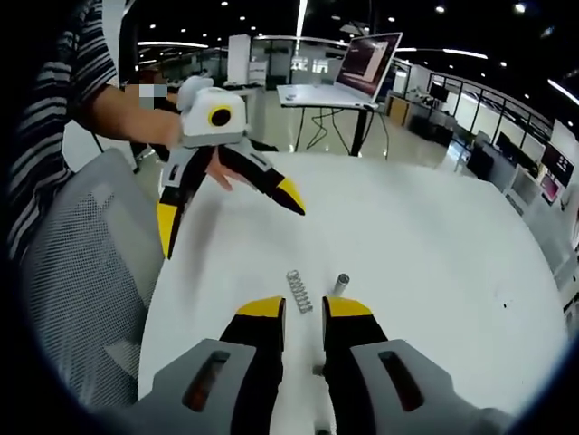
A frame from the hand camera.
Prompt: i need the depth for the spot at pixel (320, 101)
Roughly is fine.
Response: 42 cm

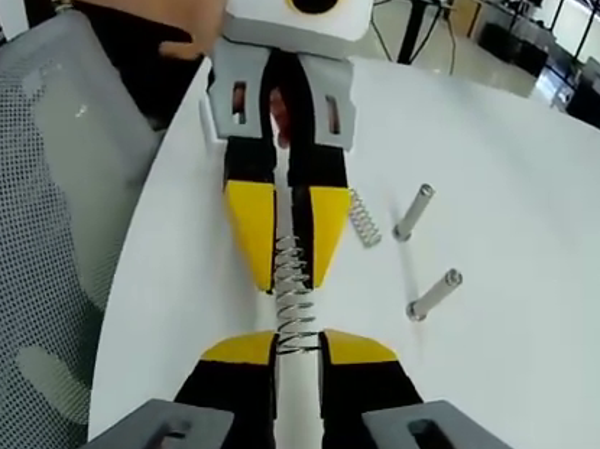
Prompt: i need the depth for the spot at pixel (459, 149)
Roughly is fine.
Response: 35 cm

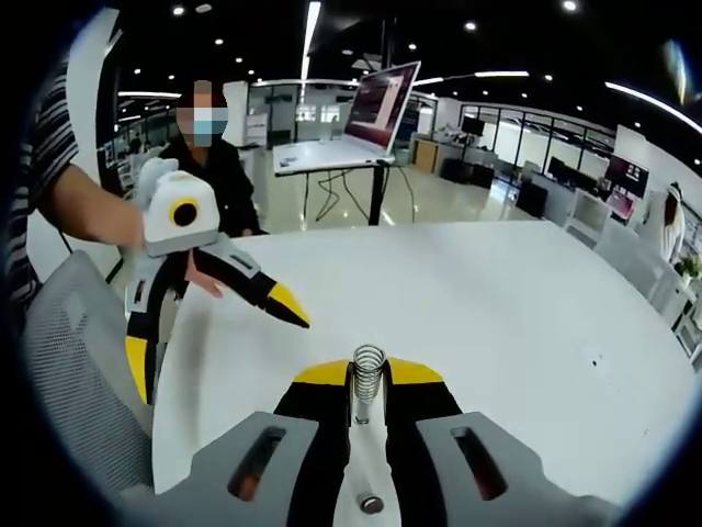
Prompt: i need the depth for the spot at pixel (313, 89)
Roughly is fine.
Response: 404 cm

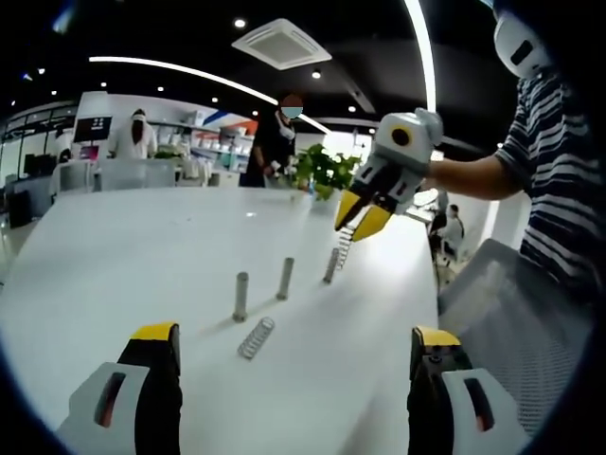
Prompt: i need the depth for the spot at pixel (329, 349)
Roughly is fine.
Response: 19 cm

